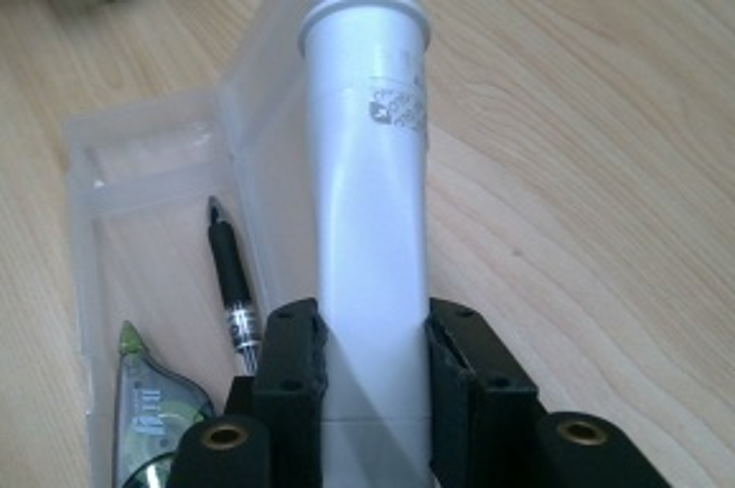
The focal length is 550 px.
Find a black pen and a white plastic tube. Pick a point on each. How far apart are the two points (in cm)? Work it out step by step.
Black pen: pixel (240, 311), depth ≈ 22.0 cm
White plastic tube: pixel (364, 36), depth ≈ 10.6 cm
Difference across the image ≈ 6.8 cm
Depth difference = 22.0 − 10.6 = 11.4 cm
Total distance = √(difference across the image² + depth difference²) = √(6.8² + 11.4²) = 13.3 cm
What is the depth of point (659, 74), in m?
0.272
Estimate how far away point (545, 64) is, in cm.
27.6
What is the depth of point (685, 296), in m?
0.228
